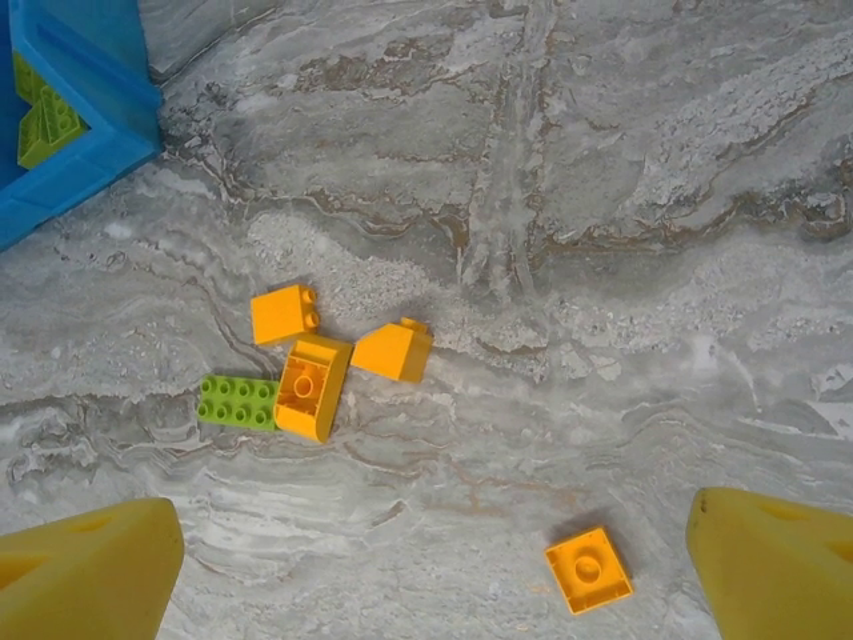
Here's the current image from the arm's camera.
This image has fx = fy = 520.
how far ahead along the gripper direction is the single orange square brick at pixel [588, 570]
106 millimetres
Distance from the jaw tips to the green brick at pixel [240, 403] along the approach axis?
216 millimetres
What lateral offset do the fingertips have to make up to be aligned with the single orange square brick at pixel [588, 570]?
Right by 77 millimetres
Tell me the sideways distance I'd have to cover to line up with the green brick at pixel [240, 403].
Left by 123 millimetres
